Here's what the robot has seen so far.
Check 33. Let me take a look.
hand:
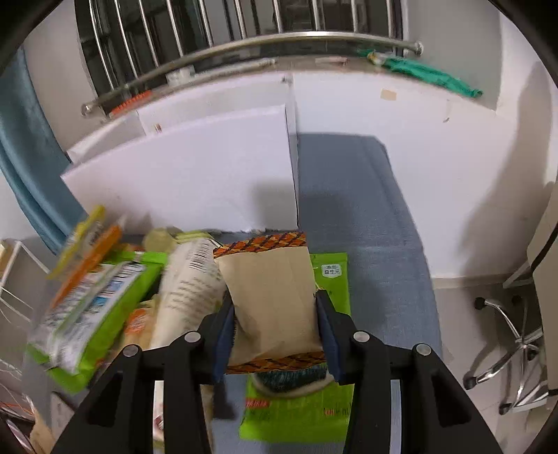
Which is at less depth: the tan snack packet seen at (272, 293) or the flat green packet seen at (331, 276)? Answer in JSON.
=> {"estimate": "tan snack packet"}
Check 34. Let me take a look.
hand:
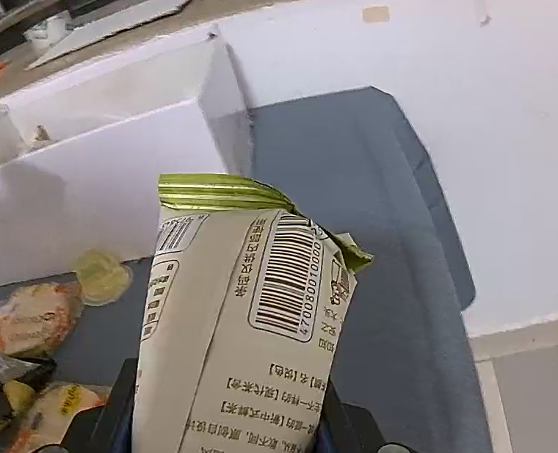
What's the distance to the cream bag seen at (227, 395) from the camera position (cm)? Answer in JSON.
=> {"estimate_cm": 7.9}
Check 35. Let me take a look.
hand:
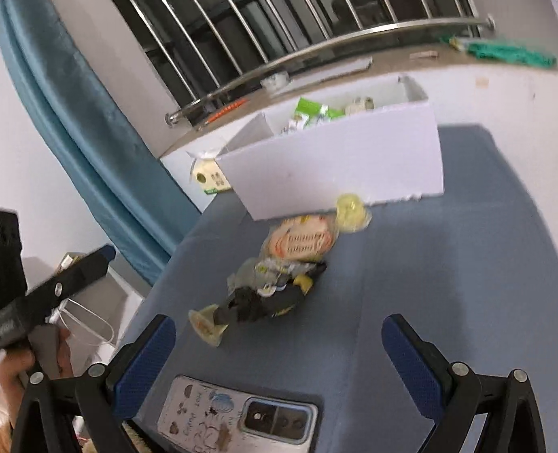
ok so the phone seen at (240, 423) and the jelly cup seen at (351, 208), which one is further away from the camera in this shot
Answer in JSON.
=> {"estimate": "jelly cup"}
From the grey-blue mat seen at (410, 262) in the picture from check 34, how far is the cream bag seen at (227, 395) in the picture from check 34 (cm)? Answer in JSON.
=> {"estimate_cm": 22.6}
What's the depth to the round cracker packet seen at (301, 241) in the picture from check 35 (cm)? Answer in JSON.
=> {"estimate_cm": 27.6}
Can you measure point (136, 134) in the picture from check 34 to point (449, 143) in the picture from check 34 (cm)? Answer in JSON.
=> {"estimate_cm": 41.8}
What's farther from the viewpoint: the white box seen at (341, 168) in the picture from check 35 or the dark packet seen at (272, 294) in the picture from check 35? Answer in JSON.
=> {"estimate": "white box"}
